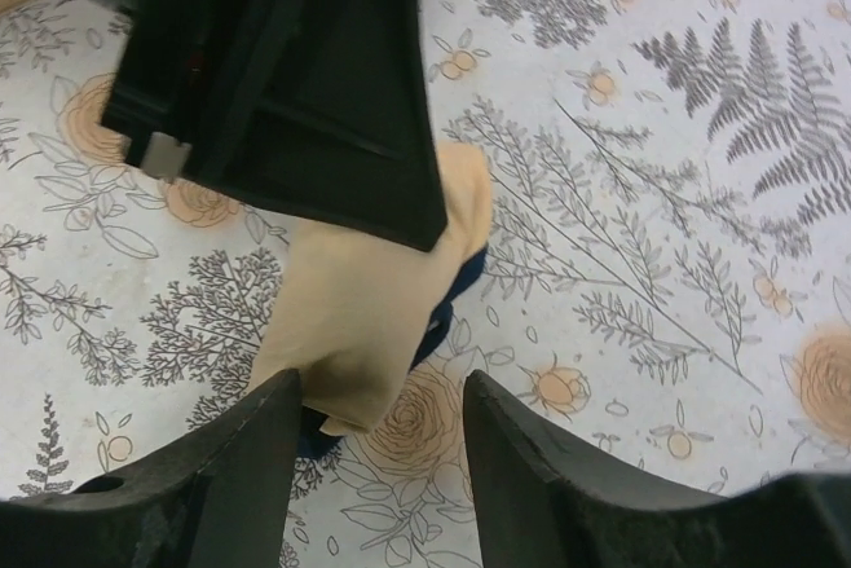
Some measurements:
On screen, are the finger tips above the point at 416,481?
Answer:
Yes.
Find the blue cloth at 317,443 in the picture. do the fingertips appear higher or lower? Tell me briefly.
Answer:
The fingertips are higher in the picture.
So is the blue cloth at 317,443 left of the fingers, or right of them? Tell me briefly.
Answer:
Looks like left.
